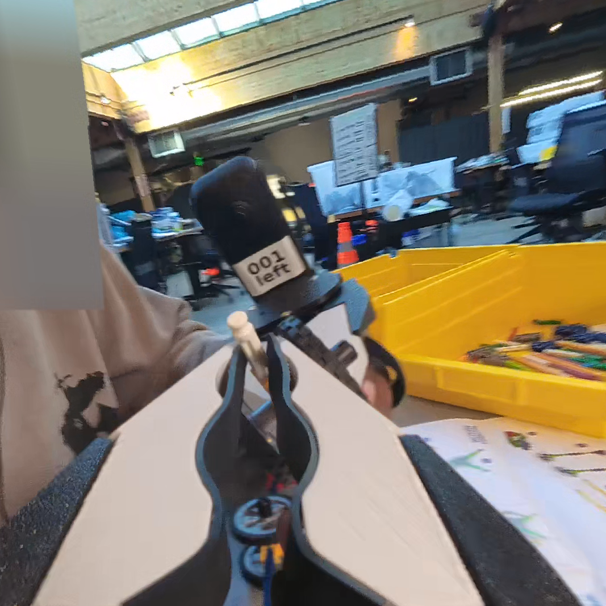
What's the depth to the yellow bin at pixel [573, 334]?
(a) 35.0 centimetres
(b) 54.9 centimetres

(b)

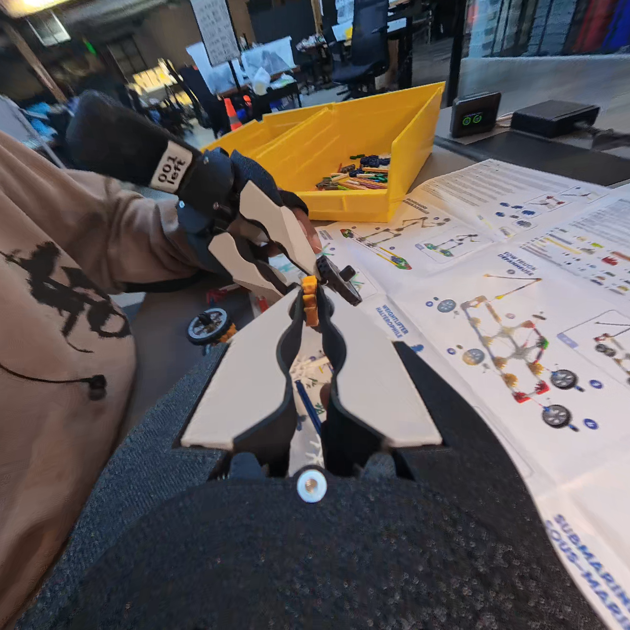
What's the depth to the black wheel at pixel [337, 278]?
(a) 18.7 centimetres
(b) 9.1 centimetres
(c) 38.4 centimetres

(a)

